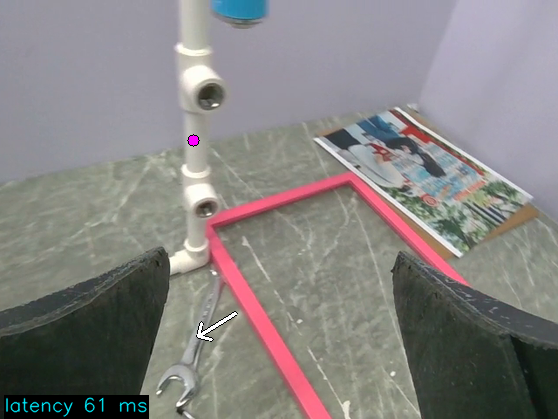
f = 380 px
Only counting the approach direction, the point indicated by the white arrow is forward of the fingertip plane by 4.1 inches.
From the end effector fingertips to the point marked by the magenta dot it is 12.0 inches.
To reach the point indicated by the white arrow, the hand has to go left.
